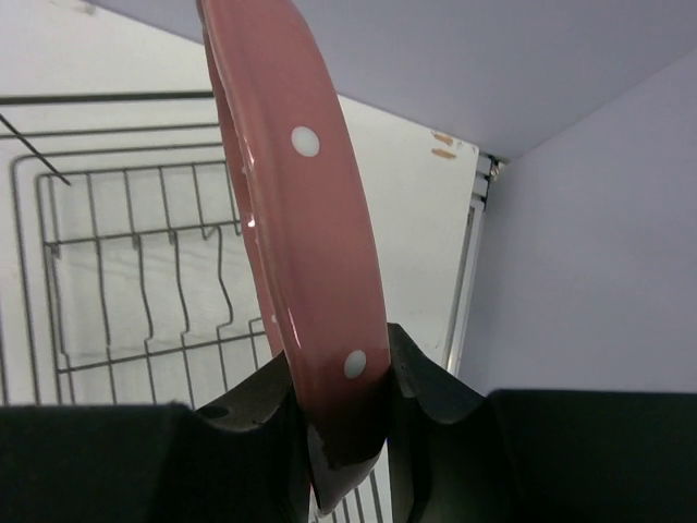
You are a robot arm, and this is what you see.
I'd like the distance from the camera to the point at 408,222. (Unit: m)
Approximately 0.486 metres.
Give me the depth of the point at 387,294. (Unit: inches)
Approximately 18.3 inches.
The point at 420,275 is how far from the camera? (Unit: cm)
Approximately 48.1 centimetres.
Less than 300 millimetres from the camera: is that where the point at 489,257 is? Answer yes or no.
No.
